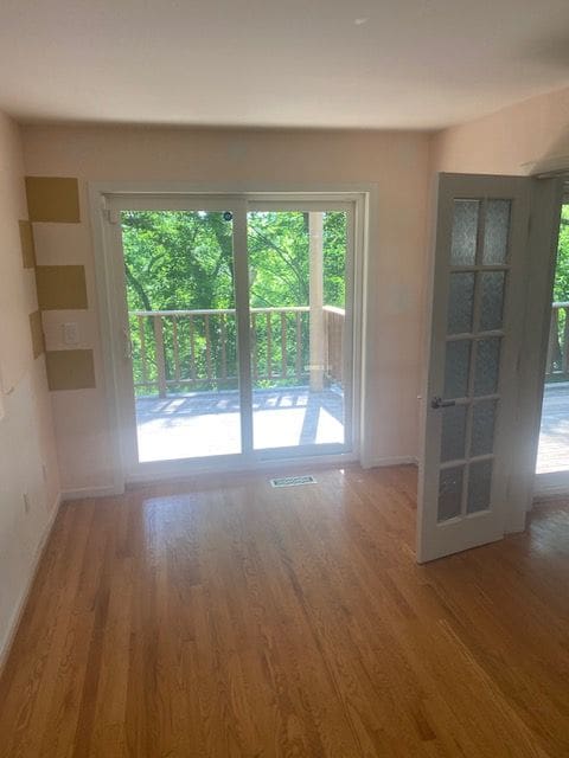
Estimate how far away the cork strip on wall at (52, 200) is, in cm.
307.8
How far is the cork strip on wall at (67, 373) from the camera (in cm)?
330.5
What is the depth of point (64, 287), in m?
3.19
